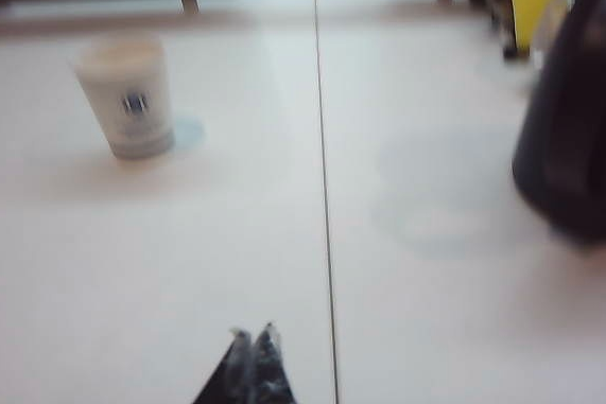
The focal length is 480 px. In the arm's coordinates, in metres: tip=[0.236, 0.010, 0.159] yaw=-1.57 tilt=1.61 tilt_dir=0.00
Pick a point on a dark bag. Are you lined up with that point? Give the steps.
Dark bag: at (581, 107)
Going straight down, the gripper lands: below the picture
Error right in the picture ≈ 0.155 m
Error up in the picture ≈ 0.180 m
Picture right, in the arm's axes = (cos(yaw), sin(yaw)) = (cos(-1.57), sin(-1.57)) = (0.001, -1.000)
Picture up, in the arm's axes = (-sin(yaw), cos(yaw)) = (1.000, 0.001)
Move = error right × picture right + error up × picture up = 0.155 × (0.001, -1.000) + 0.180 × (1.000, 0.001) = (0.180, -0.155) m
Target = tip + move = (0.236, 0.010) + (0.180, -0.155) = (0.416, -0.145) m
Distance to move = √(0.180² + (-0.155)²) = 0.238 m
Lined up (within 0.02 m)? 0.238 ≥ 0.02, so no
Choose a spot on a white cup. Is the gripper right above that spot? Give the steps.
White cup: at (126, 97)
Going straight down, the gripper lands: below the picture
Error right in the picture ≈ -0.135 m
Error up in the picture ≈ 0.274 m
Picture right, in the arm's axes = (cos(yaw), sin(yaw)) = (cos(-1.57), sin(-1.57)) = (0.001, -1.000)
Picture up, in the arm's axes = (-sin(yaw), cos(yaw)) = (1.000, 0.001)
Move = error right × picture right + error up × picture up = -0.135 × (0.001, -1.000) + 0.274 × (1.000, 0.001) = (0.274, 0.135) m
Target = tip + move = (0.236, 0.010) + (0.274, 0.135) = (0.510, 0.145) m
Distance to move = √(0.274² + 0.135²) = 0.305 m
Lined up (within 0.02 m)? 0.305 ≥ 0.02, so no
